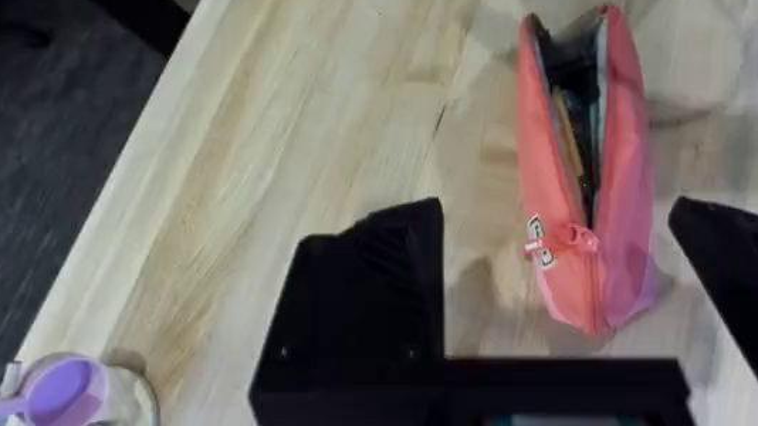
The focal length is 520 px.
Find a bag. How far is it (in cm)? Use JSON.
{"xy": [613, 158], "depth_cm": 33.1}
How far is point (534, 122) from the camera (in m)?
0.354
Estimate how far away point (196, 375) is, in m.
0.432
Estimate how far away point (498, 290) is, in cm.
40.2
